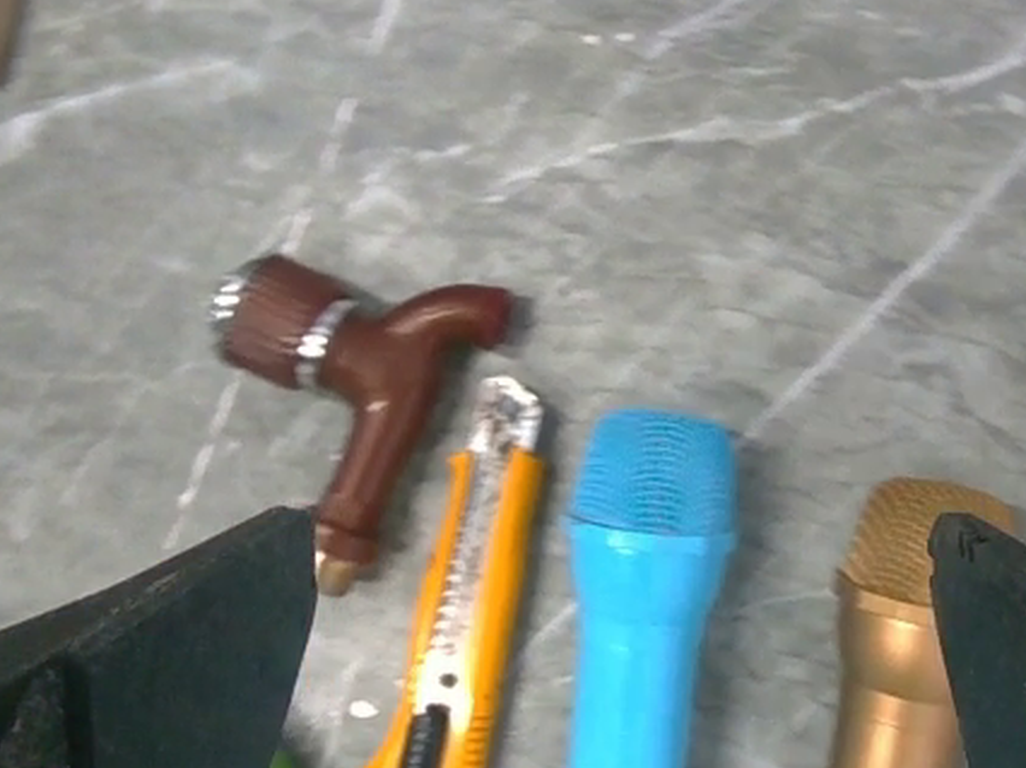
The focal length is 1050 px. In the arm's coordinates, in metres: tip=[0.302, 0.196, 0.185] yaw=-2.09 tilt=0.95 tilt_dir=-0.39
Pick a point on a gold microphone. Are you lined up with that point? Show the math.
Gold microphone: pixel (897, 718)
Where the gripper would land if it went straight down: (729, 502)
Gap right in the image: about 0.044 m
Gap up in the image: about -0.057 m
Image right, in the arm's axes = (cos(yaw), sin(yaw)) = (cos(-2.09), sin(-2.09)) = (-0.496, -0.868)
Image up, in the arm's axes = (-sin(yaw), cos(yaw)) = (0.868, -0.496)
Move = gap right * image right + gap up * image up = 0.044 * (-0.496, -0.868) + (-0.057) * (0.868, -0.496) = (-0.071, -0.010) m
Goal = tip + move = (0.302, 0.196) + (-0.071, -0.010) = (0.231, 0.186) m
Distance to move = sqrt((-0.071)^2 + (-0.010)^2) = 0.072 m
Lined up (within 0.02 m)? 0.072 >= 0.02, so no
